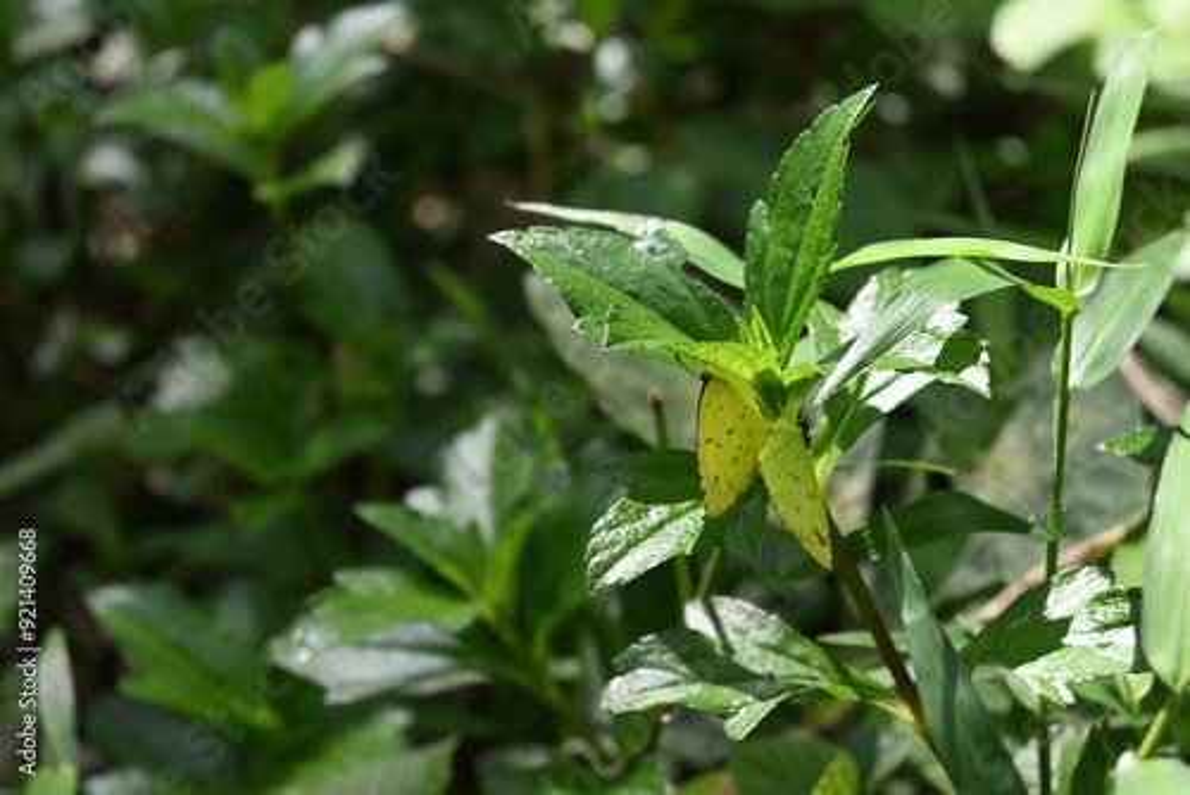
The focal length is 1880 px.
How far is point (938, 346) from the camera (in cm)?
27.7
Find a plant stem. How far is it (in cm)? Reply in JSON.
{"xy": [1060, 446], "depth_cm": 30.2}
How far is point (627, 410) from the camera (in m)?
0.399
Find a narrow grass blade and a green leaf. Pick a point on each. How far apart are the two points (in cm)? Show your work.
Narrow grass blade: pixel (955, 251), depth ≈ 28.3 cm
Green leaf: pixel (731, 667), depth ≈ 30.3 cm
Offset across the image ≈ 7.3 cm
Depth offset = 30.3 - 28.3 = 2.0 cm
Total distance = √(offset across the image² + depth offset²) = √(7.3² + 2.0²) = 7.6 cm
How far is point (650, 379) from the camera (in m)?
0.402
